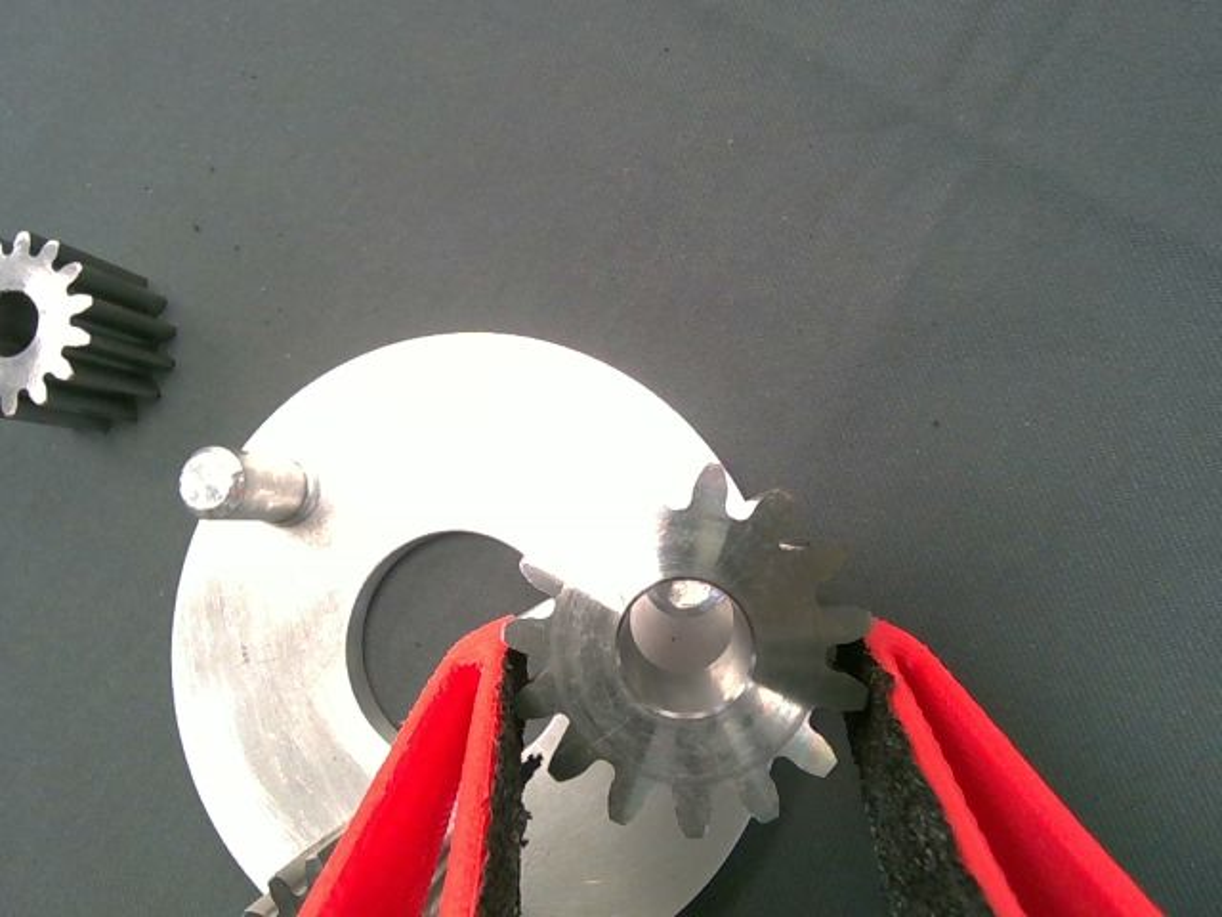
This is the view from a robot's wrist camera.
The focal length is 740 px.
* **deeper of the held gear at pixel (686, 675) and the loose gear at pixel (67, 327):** The loose gear
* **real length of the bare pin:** 3 cm
